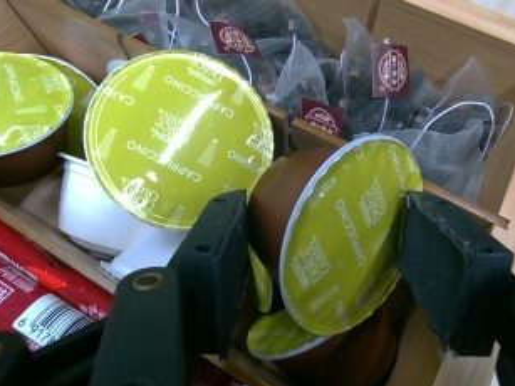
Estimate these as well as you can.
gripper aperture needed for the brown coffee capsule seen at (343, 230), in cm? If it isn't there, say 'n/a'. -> 3.7
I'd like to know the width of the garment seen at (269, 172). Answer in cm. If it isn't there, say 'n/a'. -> n/a
